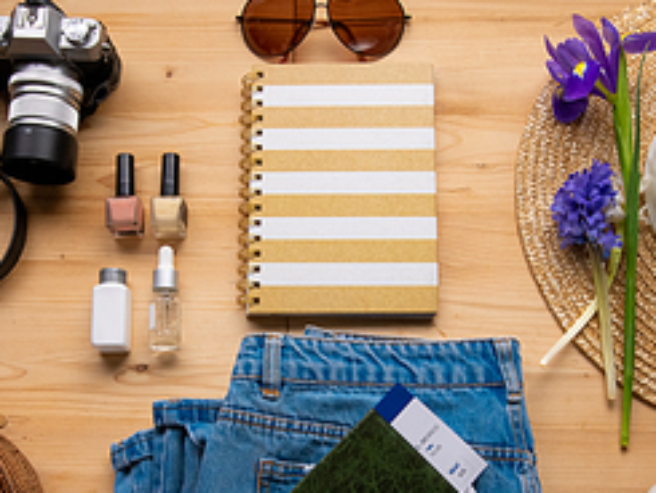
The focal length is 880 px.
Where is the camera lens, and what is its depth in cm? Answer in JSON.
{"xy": [41, 124], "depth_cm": 58.4}
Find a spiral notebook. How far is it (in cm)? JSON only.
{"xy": [341, 191], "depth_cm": 61.0}
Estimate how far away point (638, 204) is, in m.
0.599
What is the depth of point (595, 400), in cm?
60.5
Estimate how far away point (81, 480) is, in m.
0.602
